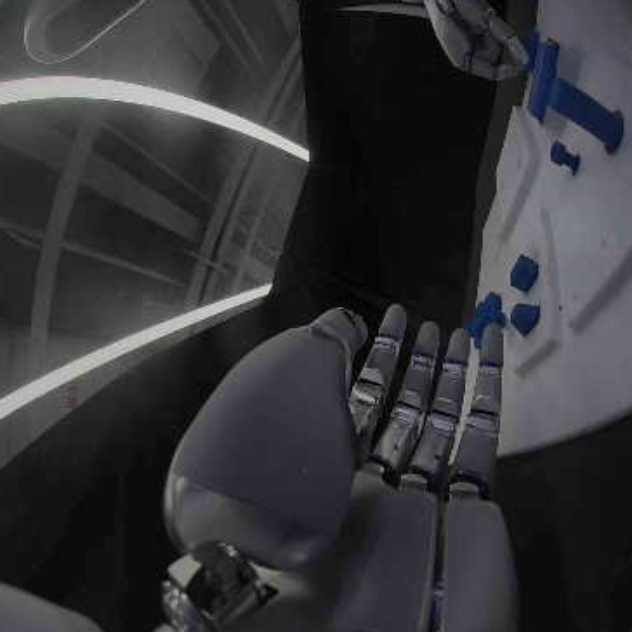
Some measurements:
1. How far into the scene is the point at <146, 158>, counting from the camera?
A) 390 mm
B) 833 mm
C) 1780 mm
C
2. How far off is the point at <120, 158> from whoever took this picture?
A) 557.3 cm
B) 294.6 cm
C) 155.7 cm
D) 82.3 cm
C
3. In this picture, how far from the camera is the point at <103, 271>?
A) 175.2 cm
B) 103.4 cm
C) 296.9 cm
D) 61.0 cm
A
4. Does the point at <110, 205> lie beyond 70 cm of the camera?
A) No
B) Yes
B
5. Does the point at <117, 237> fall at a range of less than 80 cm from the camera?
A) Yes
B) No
B
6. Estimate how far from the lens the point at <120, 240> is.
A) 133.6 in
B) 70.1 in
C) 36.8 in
B
